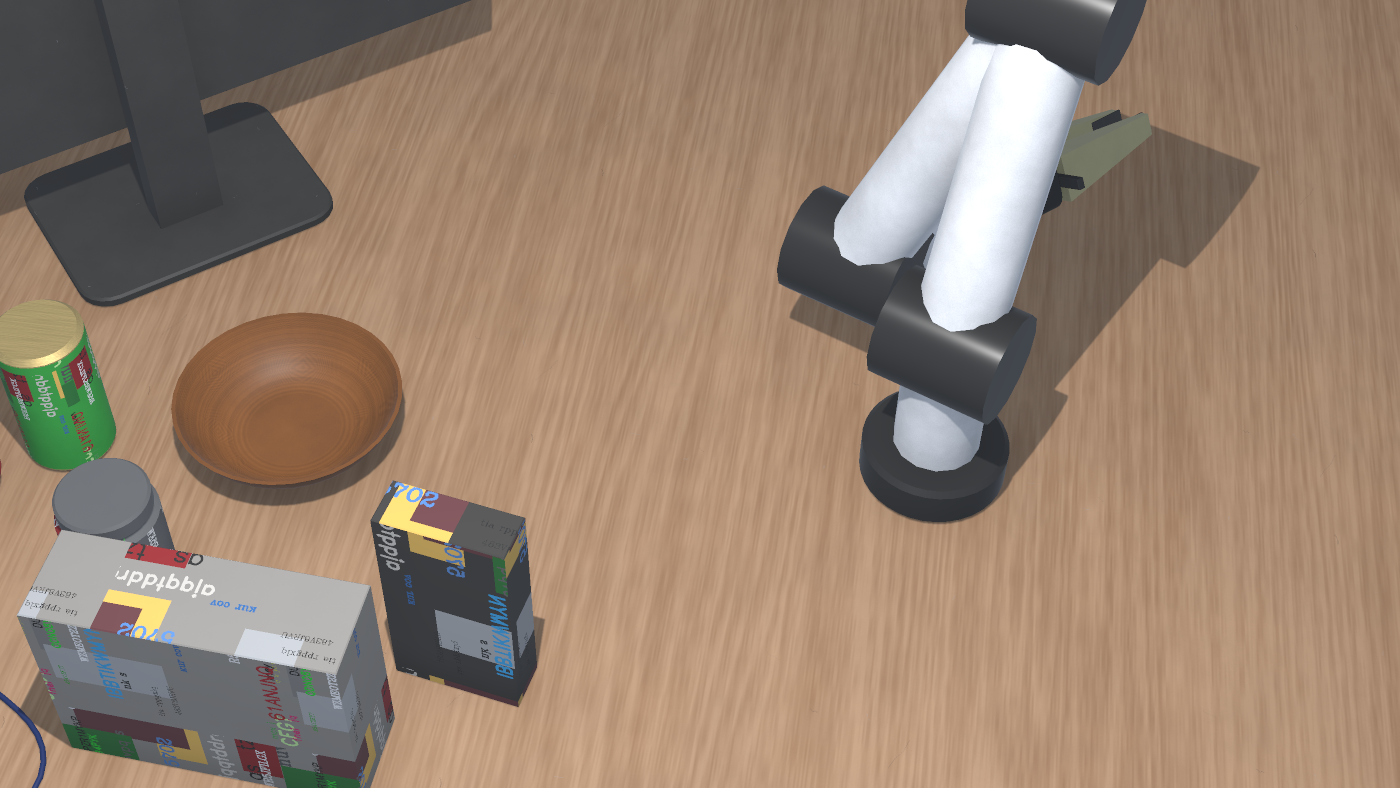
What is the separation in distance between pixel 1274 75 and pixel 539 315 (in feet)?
2.358

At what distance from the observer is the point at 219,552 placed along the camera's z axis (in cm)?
143.7

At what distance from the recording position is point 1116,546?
1.454 metres

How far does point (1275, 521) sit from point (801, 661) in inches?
14.80

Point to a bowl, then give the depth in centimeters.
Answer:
(287, 400), 152.7 centimeters

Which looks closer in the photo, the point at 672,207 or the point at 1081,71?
the point at 1081,71

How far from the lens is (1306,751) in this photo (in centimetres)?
134.4

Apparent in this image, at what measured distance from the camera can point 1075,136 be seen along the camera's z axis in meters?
1.607

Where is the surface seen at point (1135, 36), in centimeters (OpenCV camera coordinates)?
(40.2, -33.0, 184.1)

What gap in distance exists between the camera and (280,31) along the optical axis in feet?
5.274

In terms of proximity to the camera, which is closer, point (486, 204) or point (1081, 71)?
point (1081, 71)

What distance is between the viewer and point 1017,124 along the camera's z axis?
127.7cm

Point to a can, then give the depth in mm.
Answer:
(54, 384), 1411 mm

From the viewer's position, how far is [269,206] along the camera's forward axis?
165.9 centimetres

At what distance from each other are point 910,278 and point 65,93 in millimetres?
667

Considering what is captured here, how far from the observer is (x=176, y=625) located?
1.209 m

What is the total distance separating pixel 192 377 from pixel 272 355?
0.067m

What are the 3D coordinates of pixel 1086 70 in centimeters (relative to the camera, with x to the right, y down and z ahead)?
(24.0, -20.1, 124.1)

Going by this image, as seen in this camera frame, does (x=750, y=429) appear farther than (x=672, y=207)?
No
